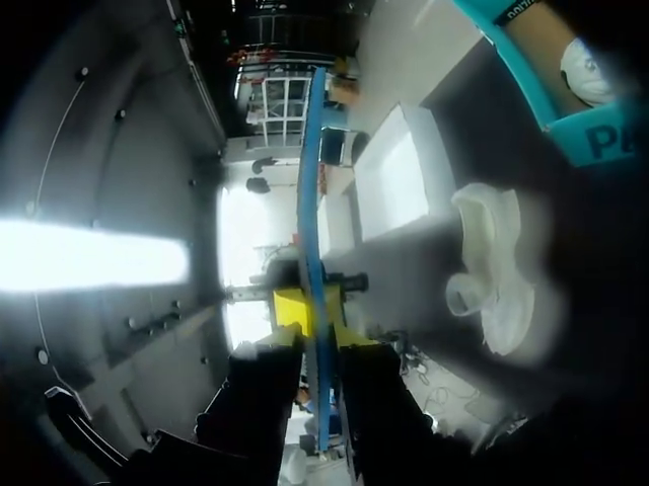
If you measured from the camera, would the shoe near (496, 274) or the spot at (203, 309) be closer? The shoe near (496, 274)
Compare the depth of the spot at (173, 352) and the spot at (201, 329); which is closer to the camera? The spot at (173, 352)
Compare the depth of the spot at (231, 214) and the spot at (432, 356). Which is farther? The spot at (231, 214)
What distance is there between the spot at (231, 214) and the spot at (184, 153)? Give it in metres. Approx. 1.76 metres
